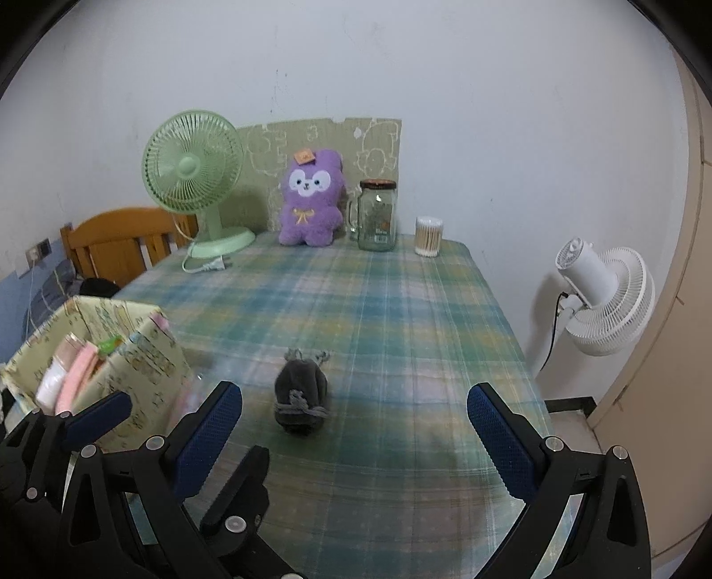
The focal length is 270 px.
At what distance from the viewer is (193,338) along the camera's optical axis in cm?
31.3

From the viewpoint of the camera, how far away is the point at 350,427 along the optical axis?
0.220 m

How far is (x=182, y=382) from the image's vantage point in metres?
0.220

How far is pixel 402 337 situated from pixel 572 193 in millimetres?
635

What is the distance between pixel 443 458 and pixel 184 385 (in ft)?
0.792

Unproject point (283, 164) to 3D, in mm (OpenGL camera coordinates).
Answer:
(-170, 345, -585)

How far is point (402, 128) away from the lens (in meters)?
0.510

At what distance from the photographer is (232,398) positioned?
102mm

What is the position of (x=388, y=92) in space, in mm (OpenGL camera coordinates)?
(77, 471, -466)

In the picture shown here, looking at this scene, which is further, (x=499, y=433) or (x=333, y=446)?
(x=333, y=446)

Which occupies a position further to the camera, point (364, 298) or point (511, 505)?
point (364, 298)

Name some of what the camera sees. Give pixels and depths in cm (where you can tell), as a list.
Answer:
- dark grey drawstring pouch [301,399]: 19.2 cm
- cartoon-print fabric box [147,361]: 17.3 cm
- purple plush [309,201]: 53.1 cm
- cotton-swab tub [428,236]: 51.8 cm
- glass jar [377,216]
- green desk fan [194,178]: 41.9 cm

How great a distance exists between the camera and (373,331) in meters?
0.332

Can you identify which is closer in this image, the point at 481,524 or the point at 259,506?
the point at 259,506

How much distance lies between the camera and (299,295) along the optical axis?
1.324 feet

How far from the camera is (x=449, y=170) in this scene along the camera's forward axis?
545 mm

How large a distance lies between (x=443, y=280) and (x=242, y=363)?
341 mm

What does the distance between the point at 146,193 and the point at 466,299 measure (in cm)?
93.4
